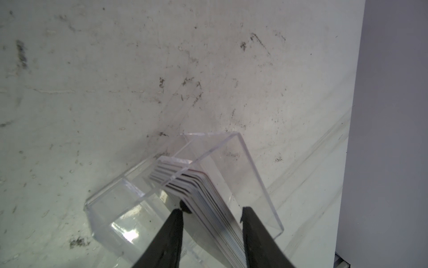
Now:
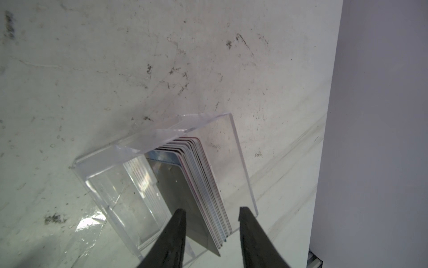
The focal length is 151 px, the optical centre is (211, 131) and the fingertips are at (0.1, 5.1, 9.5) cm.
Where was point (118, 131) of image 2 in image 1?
[135, 150]
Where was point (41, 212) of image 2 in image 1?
[66, 237]
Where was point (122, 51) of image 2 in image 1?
[133, 67]
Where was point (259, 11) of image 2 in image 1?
[274, 5]
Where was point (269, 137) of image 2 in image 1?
[289, 140]
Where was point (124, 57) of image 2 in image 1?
[136, 73]
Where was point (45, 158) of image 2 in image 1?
[65, 184]
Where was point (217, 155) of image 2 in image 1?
[236, 164]
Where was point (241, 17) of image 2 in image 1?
[256, 14]
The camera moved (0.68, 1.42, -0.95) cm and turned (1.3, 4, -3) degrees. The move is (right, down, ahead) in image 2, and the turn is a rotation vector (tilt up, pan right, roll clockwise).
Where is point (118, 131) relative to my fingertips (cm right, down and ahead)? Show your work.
In image 1: (135, 150)
Lens distortion: small, but non-square pixels can throw off triangulation
Estimated depth ~ 13.3 cm
Right of the camera = (x - centre x) * depth / focal length = (118 - 211) * 13.3 / 151 = -8.2 cm
Down from the camera = (y - centre y) * depth / focal length = (131 - 131) * 13.3 / 151 = 0.0 cm
Offset = (right, down, depth) - fingertips = (-8.2, 0.0, 13.3) - (0.1, 5.1, 9.5) = (-8.3, -5.1, 3.8) cm
Would closing now pinch that exact spot? no
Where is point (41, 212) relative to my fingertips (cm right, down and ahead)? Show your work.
In image 1: (66, 237)
Lens distortion: small, but non-square pixels can throw off triangulation
Estimated depth ~ 11.5 cm
Right of the camera ~ -13.0 cm
Down from the camera ~ 5.8 cm
Offset = (right, down, depth) - fingertips = (-13.0, 5.8, 11.5) - (0.1, 5.1, 9.5) = (-13.1, 0.7, 2.0) cm
Would closing now pinch that exact spot? no
